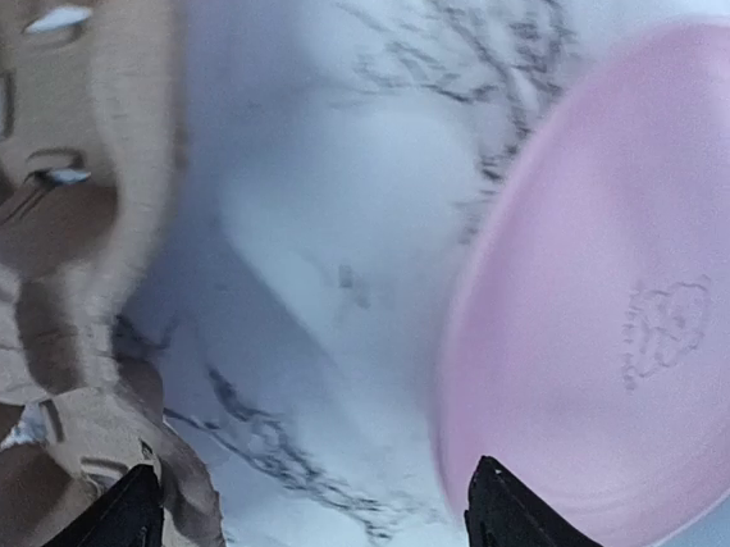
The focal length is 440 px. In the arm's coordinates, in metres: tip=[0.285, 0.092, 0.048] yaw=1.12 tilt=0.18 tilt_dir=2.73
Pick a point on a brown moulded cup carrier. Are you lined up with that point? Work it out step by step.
Brown moulded cup carrier: at (44, 131)
Going straight down, the gripper lands at: (315, 399)
Offset right in the image ≈ -0.077 m
Offset up in the image ≈ 0.084 m
Image right, in the arm's axes = (cos(yaw), sin(yaw)) = (cos(1.12), sin(1.12)) = (0.436, 0.900)
Image up, in the arm's axes = (-sin(yaw), cos(yaw)) = (-0.900, 0.436)
Move = offset right × image right + offset up × image up = -0.077 × (0.436, 0.900) + 0.084 × (-0.900, 0.436) = (-0.109, -0.033) m
Target = tip + move = (0.285, 0.092) + (-0.109, -0.033) = (0.176, 0.059) m
Distance to move = √((-0.109)² + (-0.033)²) = 0.114 m
Lined up (within 0.02 m)? 0.114 ≥ 0.02, so no
